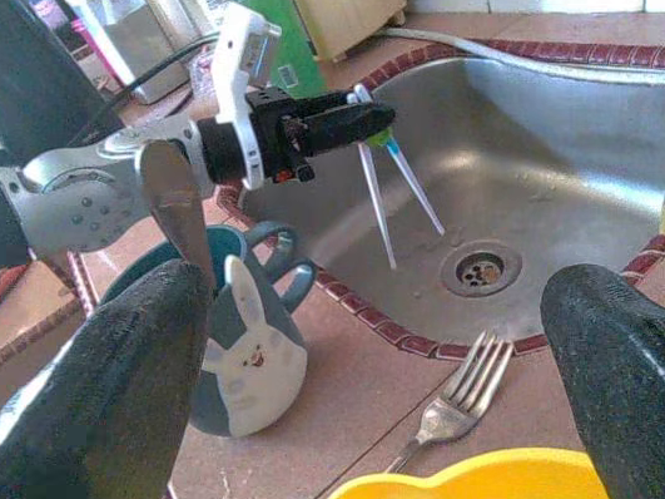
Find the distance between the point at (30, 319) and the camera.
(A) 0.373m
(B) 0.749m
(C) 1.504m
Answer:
B
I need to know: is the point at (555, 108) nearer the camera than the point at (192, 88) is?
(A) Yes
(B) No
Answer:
A
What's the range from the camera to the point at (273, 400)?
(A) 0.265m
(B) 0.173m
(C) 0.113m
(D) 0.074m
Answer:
A
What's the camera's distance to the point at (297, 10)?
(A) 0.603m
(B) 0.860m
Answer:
A
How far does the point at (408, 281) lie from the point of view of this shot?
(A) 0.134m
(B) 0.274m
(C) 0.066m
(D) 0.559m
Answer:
D
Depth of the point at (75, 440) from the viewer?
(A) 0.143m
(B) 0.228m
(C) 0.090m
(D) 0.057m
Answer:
D
